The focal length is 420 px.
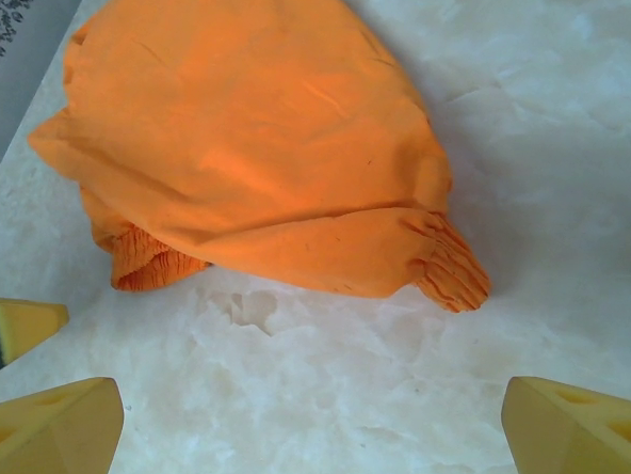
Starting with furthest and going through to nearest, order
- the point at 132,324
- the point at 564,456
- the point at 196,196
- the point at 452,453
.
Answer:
the point at 132,324
the point at 196,196
the point at 452,453
the point at 564,456

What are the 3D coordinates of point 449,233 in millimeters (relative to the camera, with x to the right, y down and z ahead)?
(67, -2, 210)

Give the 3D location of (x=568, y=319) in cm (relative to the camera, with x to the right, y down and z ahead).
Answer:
(11.7, 3.8, 19.3)

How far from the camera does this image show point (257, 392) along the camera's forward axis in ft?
0.851

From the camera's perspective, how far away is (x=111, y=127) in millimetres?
381

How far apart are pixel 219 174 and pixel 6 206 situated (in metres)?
0.396

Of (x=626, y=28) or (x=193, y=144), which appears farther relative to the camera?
(x=193, y=144)

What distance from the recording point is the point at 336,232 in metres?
0.214

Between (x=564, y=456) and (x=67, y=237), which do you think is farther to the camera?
(x=67, y=237)

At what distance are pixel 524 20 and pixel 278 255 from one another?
0.205 metres

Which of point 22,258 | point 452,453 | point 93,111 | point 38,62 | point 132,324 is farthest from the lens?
point 38,62

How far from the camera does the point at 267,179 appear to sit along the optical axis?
10.47 inches

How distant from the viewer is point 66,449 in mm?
73

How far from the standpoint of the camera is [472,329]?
212 mm

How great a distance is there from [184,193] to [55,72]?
0.443 metres

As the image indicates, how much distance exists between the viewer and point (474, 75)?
0.258 m

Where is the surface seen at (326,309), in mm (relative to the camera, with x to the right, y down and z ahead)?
(7, 44, 255)

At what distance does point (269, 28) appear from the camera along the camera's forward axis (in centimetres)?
31.7

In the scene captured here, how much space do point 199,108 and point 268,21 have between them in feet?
0.276

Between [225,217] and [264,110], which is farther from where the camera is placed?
[264,110]

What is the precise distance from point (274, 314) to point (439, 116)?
162mm

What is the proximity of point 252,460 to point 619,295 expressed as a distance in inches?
8.35

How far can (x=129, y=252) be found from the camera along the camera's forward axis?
329 mm
